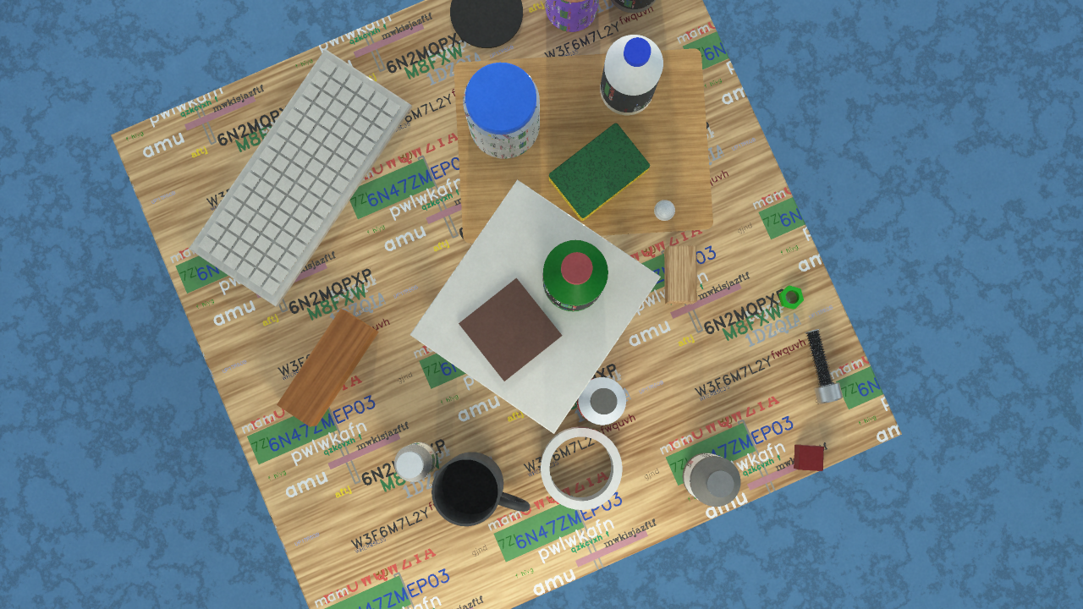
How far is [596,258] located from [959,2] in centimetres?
127.6

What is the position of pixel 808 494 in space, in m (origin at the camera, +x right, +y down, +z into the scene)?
(0.462, 0.329, 2.039)

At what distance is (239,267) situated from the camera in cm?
144.7

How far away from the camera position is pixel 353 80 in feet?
4.80

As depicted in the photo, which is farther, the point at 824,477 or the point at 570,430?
the point at 824,477

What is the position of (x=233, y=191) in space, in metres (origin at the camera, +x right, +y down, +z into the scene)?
(-0.382, -0.140, 1.457)

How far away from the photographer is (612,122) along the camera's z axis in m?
1.48

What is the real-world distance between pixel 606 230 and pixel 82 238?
3.530 feet

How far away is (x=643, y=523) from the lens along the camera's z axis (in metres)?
1.44

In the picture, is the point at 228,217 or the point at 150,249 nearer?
the point at 228,217

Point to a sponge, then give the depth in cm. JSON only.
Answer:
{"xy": [599, 172], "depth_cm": 144.1}

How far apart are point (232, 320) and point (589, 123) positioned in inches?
19.98

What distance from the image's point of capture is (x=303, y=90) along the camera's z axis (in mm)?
1466

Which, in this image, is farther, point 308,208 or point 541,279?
point 308,208

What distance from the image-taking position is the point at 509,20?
1482 millimetres

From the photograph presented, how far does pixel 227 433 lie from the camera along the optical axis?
6.716 ft

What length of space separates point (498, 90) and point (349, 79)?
232 millimetres

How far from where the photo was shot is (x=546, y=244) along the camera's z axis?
4.149 feet

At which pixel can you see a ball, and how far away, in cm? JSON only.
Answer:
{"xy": [664, 210], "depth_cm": 144.2}
